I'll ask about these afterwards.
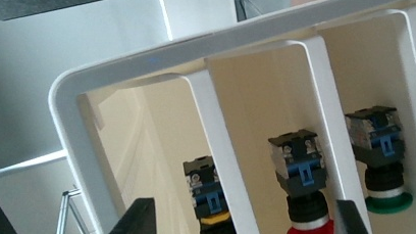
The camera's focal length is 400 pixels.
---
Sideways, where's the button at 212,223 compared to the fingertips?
2.9 cm left.
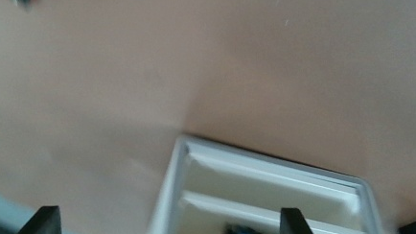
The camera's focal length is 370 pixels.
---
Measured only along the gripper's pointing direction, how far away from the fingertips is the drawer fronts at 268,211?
30.2 cm.
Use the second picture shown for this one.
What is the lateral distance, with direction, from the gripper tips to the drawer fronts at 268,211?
10.5 cm right.
